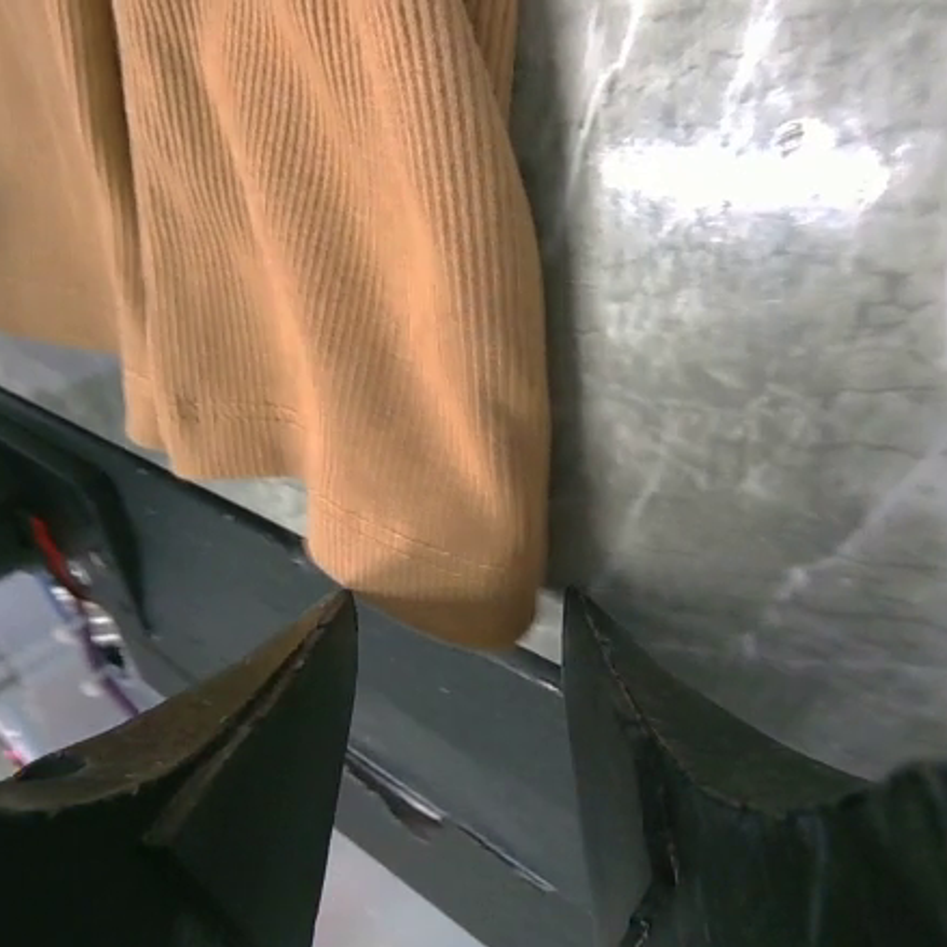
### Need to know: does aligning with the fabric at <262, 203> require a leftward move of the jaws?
yes

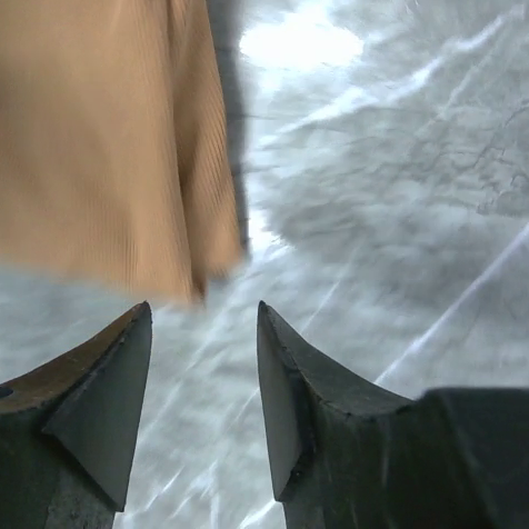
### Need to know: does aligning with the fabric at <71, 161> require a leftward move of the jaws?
yes

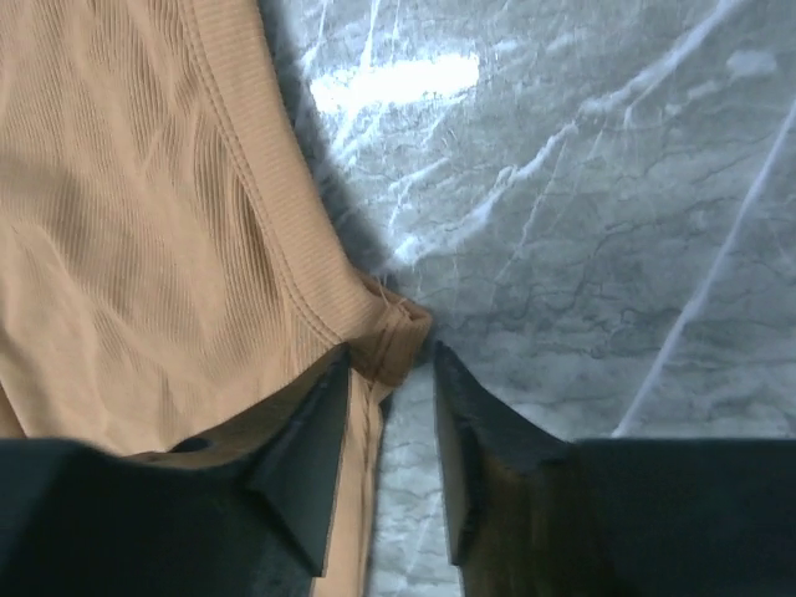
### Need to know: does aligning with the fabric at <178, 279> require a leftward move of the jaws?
yes

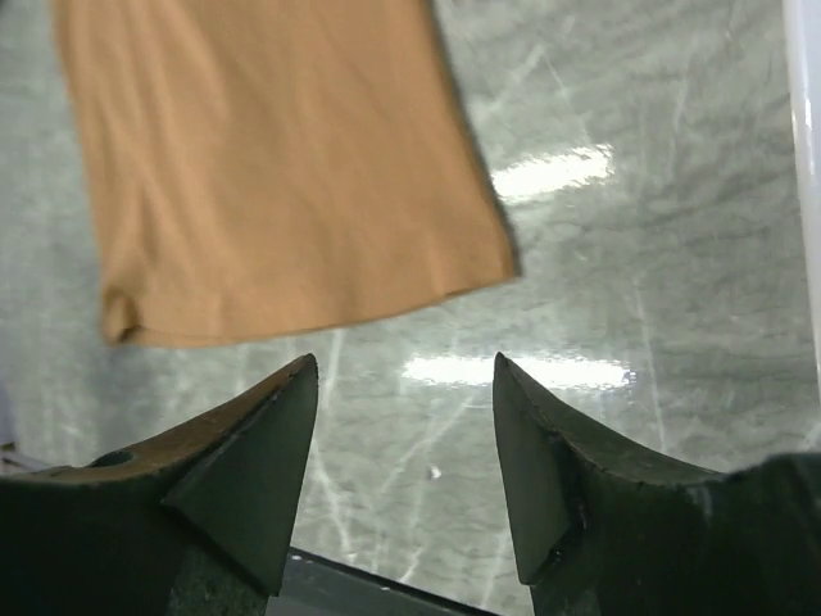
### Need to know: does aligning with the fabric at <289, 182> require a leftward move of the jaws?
yes

